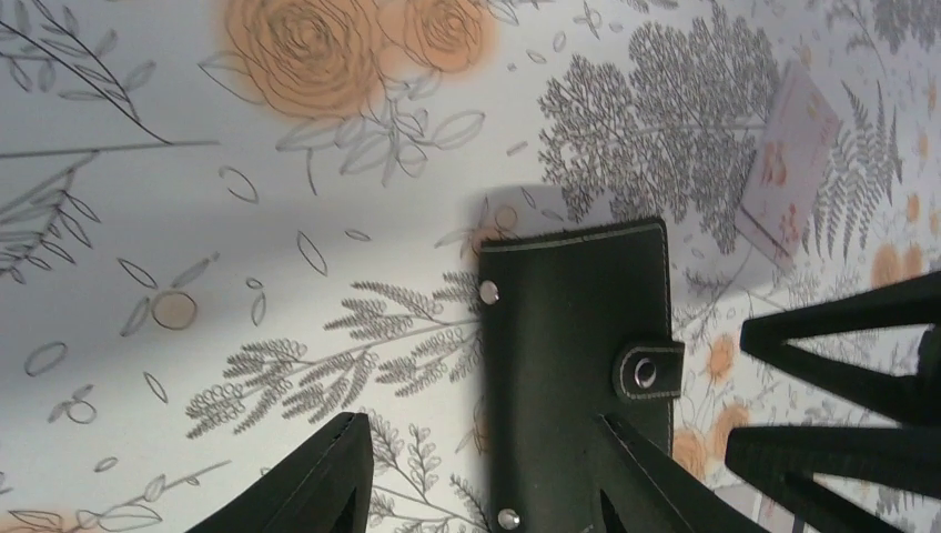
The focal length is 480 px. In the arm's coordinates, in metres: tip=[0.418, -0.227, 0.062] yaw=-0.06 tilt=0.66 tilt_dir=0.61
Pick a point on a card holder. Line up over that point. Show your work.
Card holder: at (583, 354)
Where the gripper would land: (386, 375)
Error right in the image ≈ 0.062 m
Error up in the image ≈ 0.002 m
Image right, in the arm's axes = (cos(yaw), sin(yaw)) = (cos(-0.06), sin(-0.06)) = (0.998, -0.060)
Image up, in the arm's axes = (-sin(yaw), cos(yaw)) = (0.060, 0.998)
Move = error right × image right + error up × image up = 0.062 × (0.998, -0.060) + 0.002 × (0.060, 0.998) = (0.062, -0.002) m
Target = tip + move = (0.418, -0.227) + (0.062, -0.002) = (0.480, -0.229) m
Length of the move = √(0.062² + (-0.002)²) = 0.062 m
Lined up already (within 0.02 m)? 0.062 ≥ 0.02, so no
